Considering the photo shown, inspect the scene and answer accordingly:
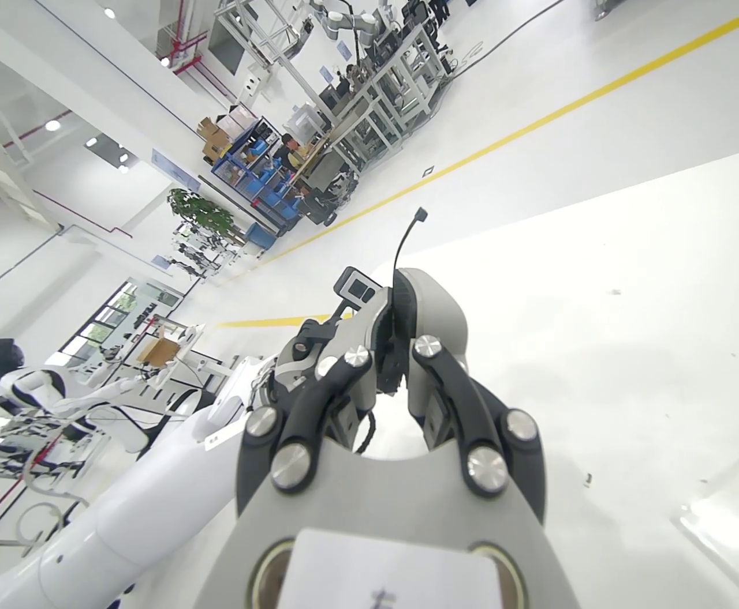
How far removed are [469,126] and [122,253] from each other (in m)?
6.822

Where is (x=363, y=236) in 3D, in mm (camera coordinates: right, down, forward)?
(-295, -512, 2709)

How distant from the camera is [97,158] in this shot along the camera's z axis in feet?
15.989

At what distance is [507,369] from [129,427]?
3.127 m

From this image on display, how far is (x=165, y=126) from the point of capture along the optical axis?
4086mm

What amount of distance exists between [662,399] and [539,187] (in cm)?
154.5

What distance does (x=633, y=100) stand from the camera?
1.395 metres

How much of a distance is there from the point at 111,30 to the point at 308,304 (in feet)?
16.937

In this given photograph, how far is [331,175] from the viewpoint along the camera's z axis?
4004 mm

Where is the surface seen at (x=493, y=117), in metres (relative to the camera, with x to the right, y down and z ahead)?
(0.915, -1.504, 2.311)

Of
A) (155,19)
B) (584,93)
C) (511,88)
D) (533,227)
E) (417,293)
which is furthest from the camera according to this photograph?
(155,19)

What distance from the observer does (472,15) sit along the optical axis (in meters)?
4.423

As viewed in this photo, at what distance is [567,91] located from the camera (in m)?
1.815

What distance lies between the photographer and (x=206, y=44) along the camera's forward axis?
515.2cm

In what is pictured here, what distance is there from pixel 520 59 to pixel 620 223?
330.7 cm

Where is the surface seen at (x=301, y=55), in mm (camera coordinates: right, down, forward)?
(-1365, -3471, 3885)

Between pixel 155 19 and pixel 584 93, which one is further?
pixel 155 19

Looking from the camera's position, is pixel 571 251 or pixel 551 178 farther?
pixel 551 178

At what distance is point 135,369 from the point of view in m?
2.412

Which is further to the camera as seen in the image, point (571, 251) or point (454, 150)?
point (454, 150)

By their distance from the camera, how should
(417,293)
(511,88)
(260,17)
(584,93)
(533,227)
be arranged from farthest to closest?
(260,17), (511,88), (584,93), (533,227), (417,293)

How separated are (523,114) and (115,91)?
215.94 inches

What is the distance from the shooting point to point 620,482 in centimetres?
22.5
